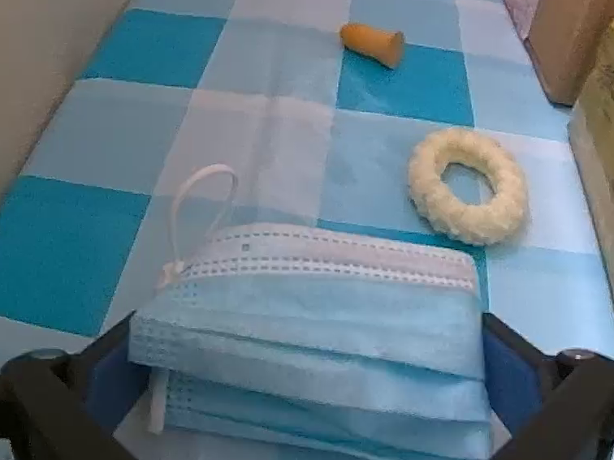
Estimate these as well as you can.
Input: If the image is cropped to the columns between its left edge and the cream scrunchie's center, is the blue face mask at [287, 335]'s center inside the crop?
Output: Yes.
Input: If someone said the blue face mask is farther from the camera than the cream scrunchie, would they be wrong or right?
Output: Wrong.
Input: Suppose a radar at the camera lens pinged once. Would the echo off the cream scrunchie arrive before the echo off the blue face mask?
Output: No.
Input: Split the photo with one vertical cut so the blue face mask and the cream scrunchie land in different parts: is the cream scrunchie in the right or left part?
Output: Right.
